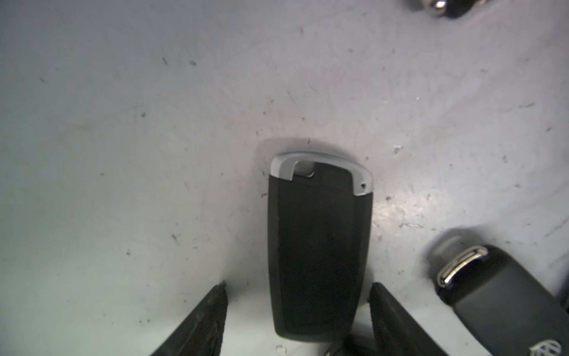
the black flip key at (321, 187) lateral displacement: right: 12 mm
